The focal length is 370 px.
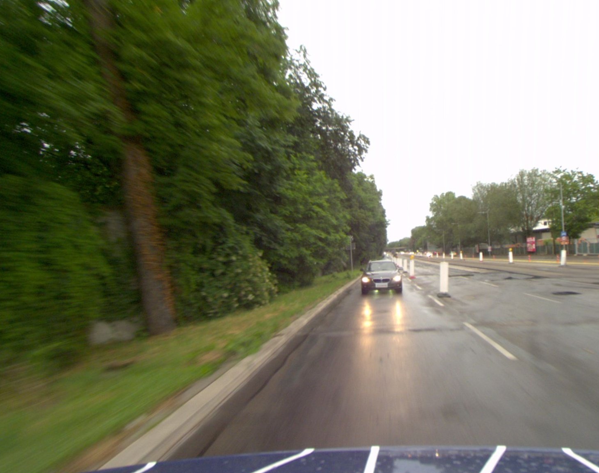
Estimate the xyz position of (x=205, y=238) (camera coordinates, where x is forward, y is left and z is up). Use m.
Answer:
(13.32, 2.91, -0.11)

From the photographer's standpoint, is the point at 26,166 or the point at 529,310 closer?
the point at 529,310

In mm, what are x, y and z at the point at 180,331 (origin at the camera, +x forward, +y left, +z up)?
(12283, 3458, -2975)

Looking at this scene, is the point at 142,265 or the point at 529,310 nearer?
the point at 529,310

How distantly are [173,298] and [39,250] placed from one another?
4.60 m

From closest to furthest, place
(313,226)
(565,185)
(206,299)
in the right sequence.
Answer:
(206,299)
(313,226)
(565,185)

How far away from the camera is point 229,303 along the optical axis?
560 inches

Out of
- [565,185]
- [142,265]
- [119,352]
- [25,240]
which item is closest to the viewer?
[25,240]

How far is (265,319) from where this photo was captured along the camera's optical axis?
1107 cm

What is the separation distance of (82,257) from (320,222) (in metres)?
14.1

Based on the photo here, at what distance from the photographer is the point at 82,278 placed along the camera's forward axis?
9.41 meters

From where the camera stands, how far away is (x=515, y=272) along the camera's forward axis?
75.0 ft

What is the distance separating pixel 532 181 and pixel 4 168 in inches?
2805

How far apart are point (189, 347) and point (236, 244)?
750 cm

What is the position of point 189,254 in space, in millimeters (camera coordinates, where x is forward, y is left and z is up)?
(12492, 3191, -601)

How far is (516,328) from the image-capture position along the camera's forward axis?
701 centimetres

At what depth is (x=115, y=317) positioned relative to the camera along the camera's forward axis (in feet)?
39.3

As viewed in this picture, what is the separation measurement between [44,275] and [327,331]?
5.83m

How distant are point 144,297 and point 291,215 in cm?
1047

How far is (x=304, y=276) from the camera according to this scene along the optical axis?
75.7ft

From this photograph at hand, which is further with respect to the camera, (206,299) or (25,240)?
(206,299)

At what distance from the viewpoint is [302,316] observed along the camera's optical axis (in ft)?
32.5

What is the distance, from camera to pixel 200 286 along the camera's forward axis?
14.2m
